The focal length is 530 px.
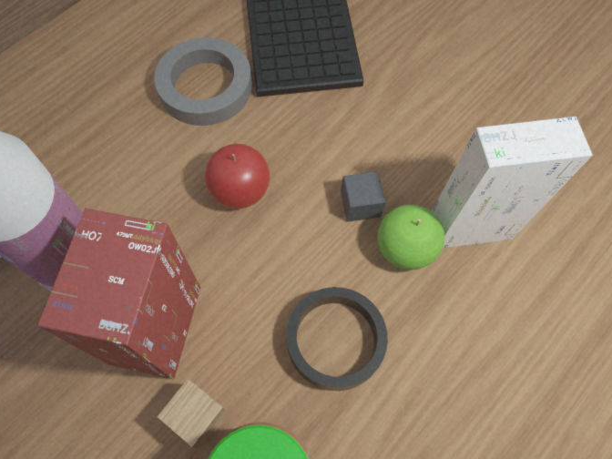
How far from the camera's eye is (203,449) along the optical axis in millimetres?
475

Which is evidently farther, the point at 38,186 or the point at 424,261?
the point at 424,261

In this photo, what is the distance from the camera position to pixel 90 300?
0.37m

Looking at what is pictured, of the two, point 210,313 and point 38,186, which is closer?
point 38,186

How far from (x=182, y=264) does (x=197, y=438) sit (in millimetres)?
148

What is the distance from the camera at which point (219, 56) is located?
641 millimetres

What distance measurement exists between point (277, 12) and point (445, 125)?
0.26 meters

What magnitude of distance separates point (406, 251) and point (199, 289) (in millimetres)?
210

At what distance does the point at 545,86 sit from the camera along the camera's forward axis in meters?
0.65

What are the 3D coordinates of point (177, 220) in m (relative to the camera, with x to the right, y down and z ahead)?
(-0.141, -0.009, 0.568)

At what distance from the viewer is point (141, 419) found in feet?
1.59

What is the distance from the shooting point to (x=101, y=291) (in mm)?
371

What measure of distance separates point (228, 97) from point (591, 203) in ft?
1.38

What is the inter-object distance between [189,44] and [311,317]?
36.6 cm

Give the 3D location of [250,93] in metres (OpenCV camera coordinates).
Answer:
(-0.068, -0.166, 0.640)

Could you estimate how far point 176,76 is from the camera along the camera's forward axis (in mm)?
641

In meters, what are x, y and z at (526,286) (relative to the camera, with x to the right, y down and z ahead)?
(0.224, 0.058, 0.546)

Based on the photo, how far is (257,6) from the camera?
0.68 meters

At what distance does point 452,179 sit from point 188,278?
26.0 centimetres

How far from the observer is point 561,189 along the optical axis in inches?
23.34
